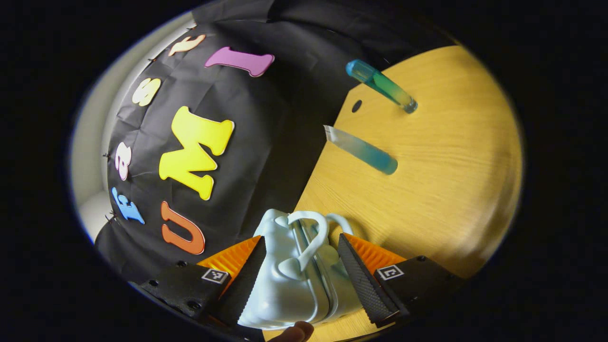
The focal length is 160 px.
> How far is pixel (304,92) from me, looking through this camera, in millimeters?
485
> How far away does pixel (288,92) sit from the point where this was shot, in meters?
0.48
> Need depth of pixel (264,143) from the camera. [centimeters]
50
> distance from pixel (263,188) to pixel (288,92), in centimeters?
41
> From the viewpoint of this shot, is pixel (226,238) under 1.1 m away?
Yes.
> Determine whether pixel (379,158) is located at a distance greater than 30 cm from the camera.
No.
